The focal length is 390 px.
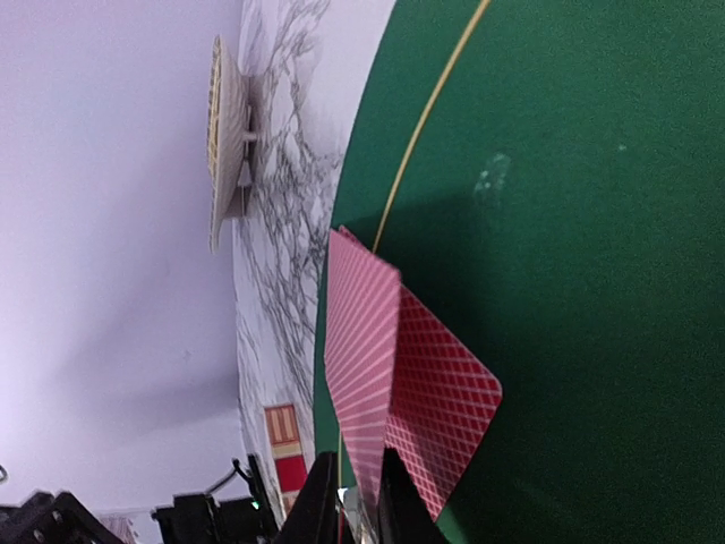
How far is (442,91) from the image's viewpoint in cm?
8.1

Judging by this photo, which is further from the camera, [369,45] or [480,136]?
[369,45]

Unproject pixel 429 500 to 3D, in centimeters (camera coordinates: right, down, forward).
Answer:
(2.1, 6.4, 9.3)

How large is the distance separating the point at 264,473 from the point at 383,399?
462 mm

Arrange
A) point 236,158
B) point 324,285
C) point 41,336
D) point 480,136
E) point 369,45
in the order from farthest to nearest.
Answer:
point 41,336 > point 236,158 > point 324,285 > point 369,45 > point 480,136

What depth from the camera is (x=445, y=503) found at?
0.087 metres

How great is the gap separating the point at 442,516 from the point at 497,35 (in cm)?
11.4

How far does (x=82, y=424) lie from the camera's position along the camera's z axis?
54.6 cm

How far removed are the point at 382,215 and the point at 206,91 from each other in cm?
45.3

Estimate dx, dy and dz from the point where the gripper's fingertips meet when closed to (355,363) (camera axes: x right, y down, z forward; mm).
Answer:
(-1, -27, 6)

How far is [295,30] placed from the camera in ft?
0.634

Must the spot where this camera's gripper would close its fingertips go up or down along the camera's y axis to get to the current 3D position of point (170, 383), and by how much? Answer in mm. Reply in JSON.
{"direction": "down", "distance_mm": 140}

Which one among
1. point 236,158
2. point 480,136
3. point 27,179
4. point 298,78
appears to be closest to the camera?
point 480,136

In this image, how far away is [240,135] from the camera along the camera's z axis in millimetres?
290

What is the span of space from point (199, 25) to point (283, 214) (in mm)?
380

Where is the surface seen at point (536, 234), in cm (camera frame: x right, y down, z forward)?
(3.1, -0.6, 6.1)

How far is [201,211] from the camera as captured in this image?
508 mm

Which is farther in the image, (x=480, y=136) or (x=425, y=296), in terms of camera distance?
(x=425, y=296)

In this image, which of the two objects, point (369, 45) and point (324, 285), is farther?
point (324, 285)

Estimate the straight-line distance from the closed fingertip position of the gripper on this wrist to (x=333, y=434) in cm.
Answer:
7.5

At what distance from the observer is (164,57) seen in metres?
0.415

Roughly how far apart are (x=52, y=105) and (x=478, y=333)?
1.832 feet

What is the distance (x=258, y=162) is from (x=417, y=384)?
0.820 feet

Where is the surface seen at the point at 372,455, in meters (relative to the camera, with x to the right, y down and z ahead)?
(0.004, 0.042, 0.081)

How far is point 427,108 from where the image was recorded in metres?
0.087

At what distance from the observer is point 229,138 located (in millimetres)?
268

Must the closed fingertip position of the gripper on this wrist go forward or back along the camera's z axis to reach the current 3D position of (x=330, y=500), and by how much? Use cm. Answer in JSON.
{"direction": "back", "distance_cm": 2.2}
